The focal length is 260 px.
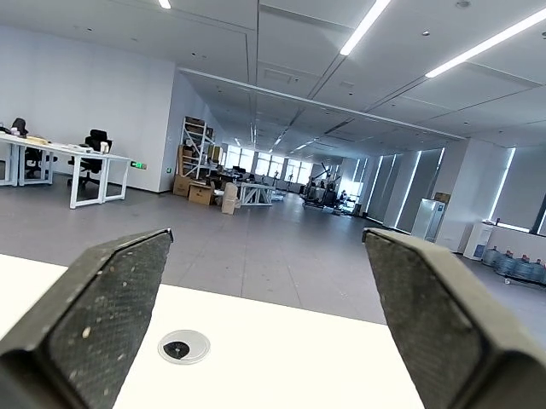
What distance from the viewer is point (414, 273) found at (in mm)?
69

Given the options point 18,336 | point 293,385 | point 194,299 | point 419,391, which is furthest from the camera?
point 194,299

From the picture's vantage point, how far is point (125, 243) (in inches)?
2.87

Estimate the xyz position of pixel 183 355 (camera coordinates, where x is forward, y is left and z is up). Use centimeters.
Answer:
(29.0, 9.5, -15.0)

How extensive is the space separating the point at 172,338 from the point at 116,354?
0.278 m

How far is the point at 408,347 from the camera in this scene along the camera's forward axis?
0.071 m

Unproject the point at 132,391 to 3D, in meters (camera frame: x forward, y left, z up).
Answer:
(0.236, 0.124, -0.155)

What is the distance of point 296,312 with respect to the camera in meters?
0.433

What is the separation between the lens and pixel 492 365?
4.6 cm

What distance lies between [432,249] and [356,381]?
308 millimetres

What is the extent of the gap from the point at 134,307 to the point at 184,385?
228mm

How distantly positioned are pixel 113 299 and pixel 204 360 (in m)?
0.264

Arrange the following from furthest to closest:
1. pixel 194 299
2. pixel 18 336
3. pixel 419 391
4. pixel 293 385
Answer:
pixel 194 299 > pixel 293 385 > pixel 419 391 > pixel 18 336

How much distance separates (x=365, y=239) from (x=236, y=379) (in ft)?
0.816

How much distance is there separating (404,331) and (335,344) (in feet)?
1.103

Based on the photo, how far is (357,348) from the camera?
37.2cm

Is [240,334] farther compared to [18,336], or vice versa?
[240,334]

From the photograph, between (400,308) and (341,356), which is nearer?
(400,308)

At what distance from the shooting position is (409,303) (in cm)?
7.1

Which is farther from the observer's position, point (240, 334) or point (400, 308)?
point (240, 334)

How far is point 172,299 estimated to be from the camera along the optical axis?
39.2 cm

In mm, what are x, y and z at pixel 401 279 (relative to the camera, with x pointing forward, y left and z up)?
(74, -38, -17)

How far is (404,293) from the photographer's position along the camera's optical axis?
7.3 cm
